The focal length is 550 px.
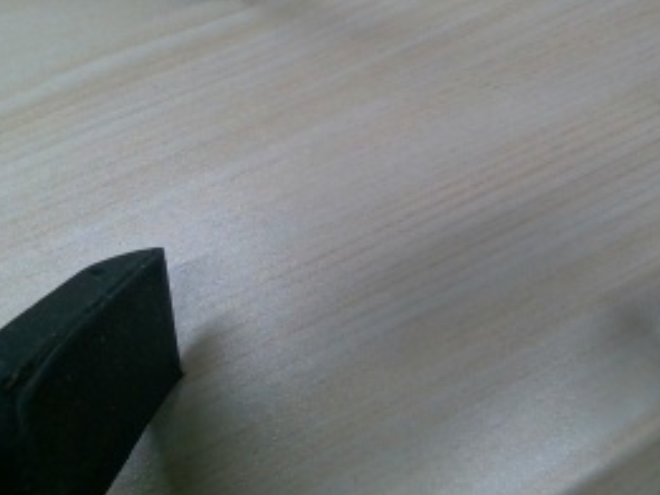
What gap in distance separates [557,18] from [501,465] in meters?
0.108

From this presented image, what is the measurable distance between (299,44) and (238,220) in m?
0.050

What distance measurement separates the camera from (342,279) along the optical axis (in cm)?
10.9

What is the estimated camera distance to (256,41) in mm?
138

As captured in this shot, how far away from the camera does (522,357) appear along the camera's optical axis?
0.325ft

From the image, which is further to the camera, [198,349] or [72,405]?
[198,349]

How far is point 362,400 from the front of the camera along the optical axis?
99 millimetres

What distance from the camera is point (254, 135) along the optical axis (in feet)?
0.411

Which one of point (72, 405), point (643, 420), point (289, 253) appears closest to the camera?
point (72, 405)

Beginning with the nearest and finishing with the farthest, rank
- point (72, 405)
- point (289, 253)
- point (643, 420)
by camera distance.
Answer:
1. point (72, 405)
2. point (643, 420)
3. point (289, 253)

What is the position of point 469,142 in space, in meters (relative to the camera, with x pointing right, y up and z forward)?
(0.031, 0.023, 0.120)

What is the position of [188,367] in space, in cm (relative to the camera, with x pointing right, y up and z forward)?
(-2.6, -2.2, 10.5)

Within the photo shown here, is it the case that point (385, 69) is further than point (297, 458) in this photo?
Yes

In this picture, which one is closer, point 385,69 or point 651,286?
point 651,286

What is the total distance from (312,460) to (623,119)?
99 millimetres

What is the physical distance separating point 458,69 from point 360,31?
2.7 cm

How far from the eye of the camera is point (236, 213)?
11.7cm

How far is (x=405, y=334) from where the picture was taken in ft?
0.338

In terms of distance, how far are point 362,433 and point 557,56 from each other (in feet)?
0.324

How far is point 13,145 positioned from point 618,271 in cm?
13.3

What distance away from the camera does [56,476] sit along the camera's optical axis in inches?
2.55

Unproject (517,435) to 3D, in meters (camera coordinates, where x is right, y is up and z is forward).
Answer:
(0.033, -0.033, 0.093)

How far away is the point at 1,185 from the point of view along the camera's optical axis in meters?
0.125
